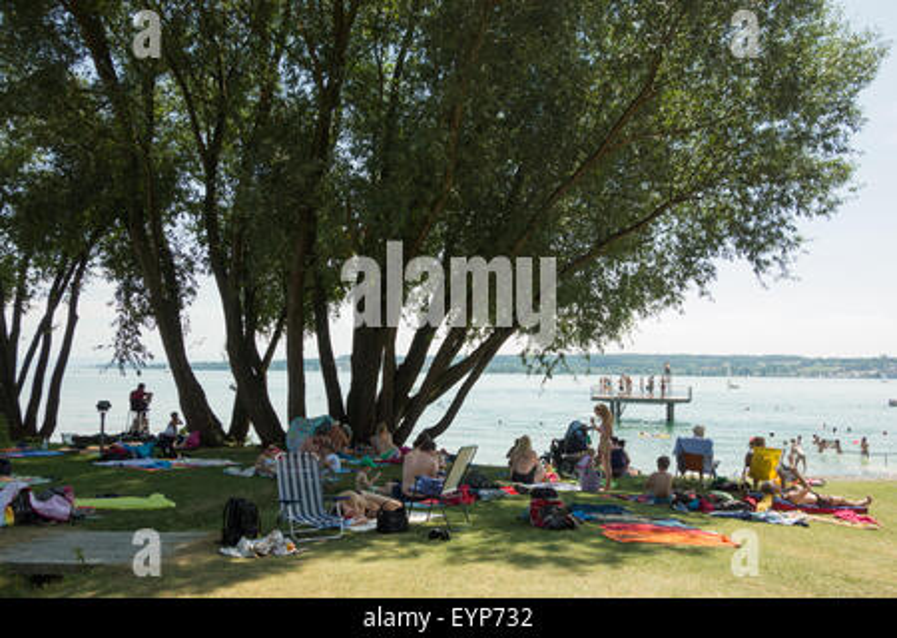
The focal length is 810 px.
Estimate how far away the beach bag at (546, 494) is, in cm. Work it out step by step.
Edges: (530, 492), (558, 494)
Physical size ~ 37.1 cm
Size in pixels = sqrt((558 - 530)**2 + (494 - 492)**2) = 28 px
Distance from the camera = focal length * physical size / size in pixels = 810 * 37.1 / 28 = 1073.2 cm
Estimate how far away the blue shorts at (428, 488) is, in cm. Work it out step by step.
Edges: (414, 487), (443, 487)
Physical size ~ 36.3 cm
Size in pixels = 443 - 414 = 29 px
Distance from the camera = focal length * physical size / size in pixels = 810 * 36.3 / 29 = 1013.9 cm
